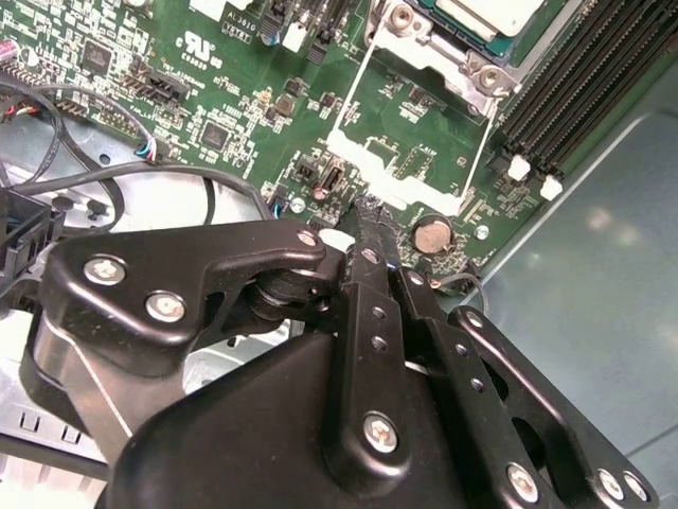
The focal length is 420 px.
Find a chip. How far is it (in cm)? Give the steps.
Pixel: (97, 57)
Edges: (83, 54), (110, 63)
Span in pixels = √((110 - 83)² + (63 - 54)²) = 28 px
Real span ≈ 1.2 cm
Depth = focal length · real span / span in pixels = 420 · 1.2 / 28 = 18.0 cm
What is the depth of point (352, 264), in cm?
11.5
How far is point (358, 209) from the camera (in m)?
0.165
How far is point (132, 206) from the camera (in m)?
0.239
